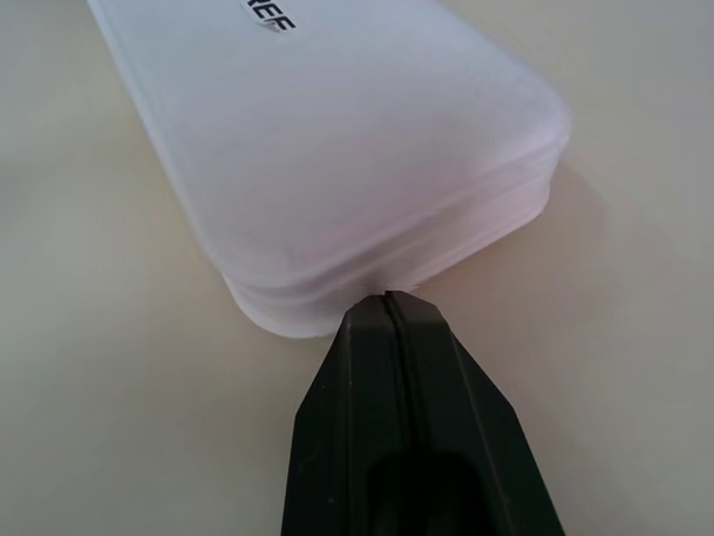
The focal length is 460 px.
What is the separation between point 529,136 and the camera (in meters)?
0.09

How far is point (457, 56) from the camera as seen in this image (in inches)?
4.33

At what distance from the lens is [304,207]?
0.280 ft

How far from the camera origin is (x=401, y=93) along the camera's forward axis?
10.2 centimetres

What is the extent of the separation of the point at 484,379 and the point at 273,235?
0.04 metres

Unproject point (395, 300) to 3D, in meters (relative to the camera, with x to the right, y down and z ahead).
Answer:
(0.006, 0.006, 0.078)

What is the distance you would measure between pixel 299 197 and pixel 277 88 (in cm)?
3.4

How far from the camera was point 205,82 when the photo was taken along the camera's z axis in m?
0.11

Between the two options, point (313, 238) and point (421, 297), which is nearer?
point (313, 238)

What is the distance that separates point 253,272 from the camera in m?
0.08

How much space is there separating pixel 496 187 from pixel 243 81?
62 mm

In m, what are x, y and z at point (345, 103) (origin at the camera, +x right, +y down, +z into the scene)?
(-0.003, -0.036, 0.101)

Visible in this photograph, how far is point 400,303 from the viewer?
0.254ft

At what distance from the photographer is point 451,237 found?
0.322ft

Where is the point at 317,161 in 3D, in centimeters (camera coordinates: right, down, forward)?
(-0.8, -2.1, 9.1)

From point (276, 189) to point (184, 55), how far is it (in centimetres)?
5.4

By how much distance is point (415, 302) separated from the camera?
0.08m

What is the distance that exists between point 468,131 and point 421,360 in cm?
5.2

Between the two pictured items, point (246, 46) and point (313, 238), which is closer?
point (313, 238)

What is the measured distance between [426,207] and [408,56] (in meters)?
0.05
